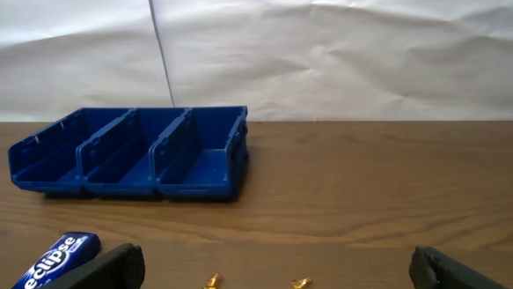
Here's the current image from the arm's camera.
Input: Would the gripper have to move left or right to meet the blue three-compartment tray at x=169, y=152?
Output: left
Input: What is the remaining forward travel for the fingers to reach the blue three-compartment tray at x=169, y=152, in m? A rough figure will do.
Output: approximately 0.27 m
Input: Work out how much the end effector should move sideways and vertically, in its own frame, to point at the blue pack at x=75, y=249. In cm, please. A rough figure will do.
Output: 21 cm to the left and 15 cm down
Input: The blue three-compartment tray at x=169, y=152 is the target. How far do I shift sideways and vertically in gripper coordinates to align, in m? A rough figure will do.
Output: 0.16 m to the left and 0.10 m down
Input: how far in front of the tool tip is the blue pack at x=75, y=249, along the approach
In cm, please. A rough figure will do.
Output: approximately 14 cm
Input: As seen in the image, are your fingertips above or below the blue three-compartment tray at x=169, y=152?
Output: below
